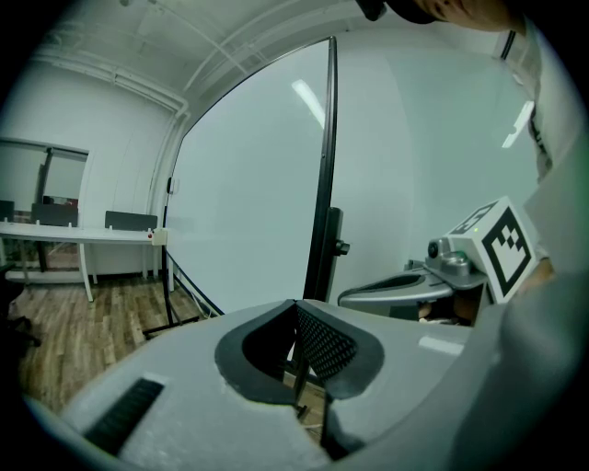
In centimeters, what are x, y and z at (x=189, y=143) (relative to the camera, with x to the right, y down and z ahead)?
(-77.0, -65.4, 75.5)

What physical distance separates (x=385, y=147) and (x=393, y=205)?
1.002ft

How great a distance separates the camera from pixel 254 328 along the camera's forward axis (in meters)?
0.068

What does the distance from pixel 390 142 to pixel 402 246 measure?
522mm

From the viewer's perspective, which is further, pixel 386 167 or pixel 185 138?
pixel 185 138

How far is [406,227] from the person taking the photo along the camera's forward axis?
0.527 metres

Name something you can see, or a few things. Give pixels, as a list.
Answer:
- panel [248, 202]

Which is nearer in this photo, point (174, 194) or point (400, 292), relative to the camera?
point (400, 292)

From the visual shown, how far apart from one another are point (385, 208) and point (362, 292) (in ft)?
1.948

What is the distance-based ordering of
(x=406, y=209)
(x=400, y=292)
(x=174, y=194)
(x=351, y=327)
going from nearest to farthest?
1. (x=351, y=327)
2. (x=400, y=292)
3. (x=406, y=209)
4. (x=174, y=194)

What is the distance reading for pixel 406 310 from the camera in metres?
0.086

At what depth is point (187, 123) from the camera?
1776mm

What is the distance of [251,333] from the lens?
0.065m

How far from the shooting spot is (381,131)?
56.3cm

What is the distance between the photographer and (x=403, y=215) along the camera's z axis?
53.1cm

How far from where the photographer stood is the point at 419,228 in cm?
50.3

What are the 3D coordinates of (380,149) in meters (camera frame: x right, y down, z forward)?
(0.427, -0.425, 0.570)

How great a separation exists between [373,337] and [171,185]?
137.6 centimetres
